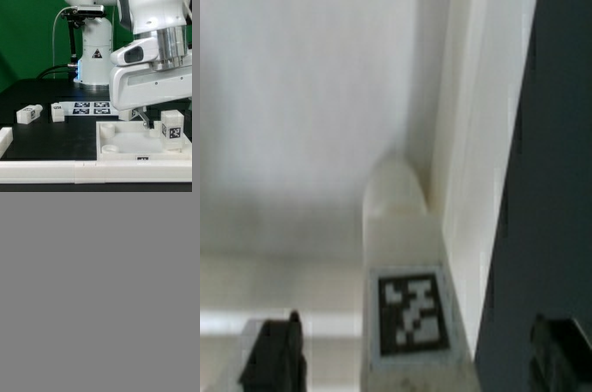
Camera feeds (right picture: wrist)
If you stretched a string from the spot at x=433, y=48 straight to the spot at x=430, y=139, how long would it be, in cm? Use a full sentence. Between the spot at x=433, y=48 and the spot at x=430, y=139, the distance is 2.4 cm.
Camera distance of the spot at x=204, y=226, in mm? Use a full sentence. From where the picture was taken, the spot at x=204, y=226 is about 127 mm away.
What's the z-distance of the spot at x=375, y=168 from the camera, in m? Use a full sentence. The spot at x=375, y=168 is at a depth of 0.134 m.
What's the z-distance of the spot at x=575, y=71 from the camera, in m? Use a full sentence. The spot at x=575, y=71 appears at a camera distance of 0.145 m.
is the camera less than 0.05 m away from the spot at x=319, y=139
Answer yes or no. no
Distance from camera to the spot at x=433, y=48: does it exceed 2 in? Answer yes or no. yes
